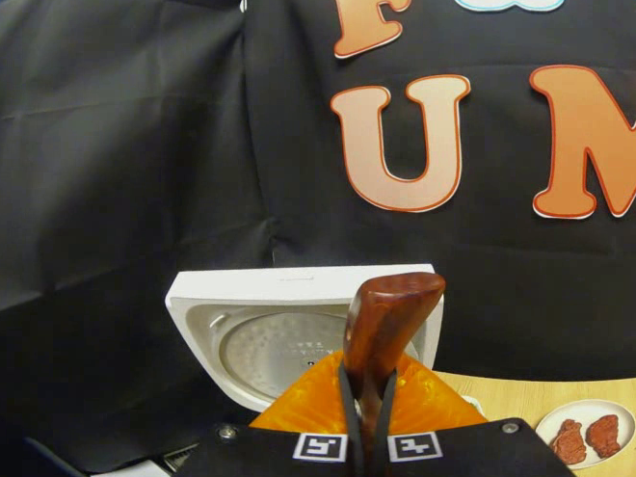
- Calculate the distance from the point at [340, 16] to the point at [264, 426]. Use cm. Number only.
= 85.5
- depth from camera for the point at [340, 16]
Use cm. Number only.
= 58.1
- What distance is the point at [540, 23] from the camera at (cm)? Number only.
= 32.6
- Looking at this photo, what's the depth of the point at [153, 42] (cm)? Number only.
= 55.3
- Estimate the camera's range to the point at [506, 293]. Use cm. Number only.
= 54.1
- does the point at [582, 265] sit further than 70 cm away from the lens
= No
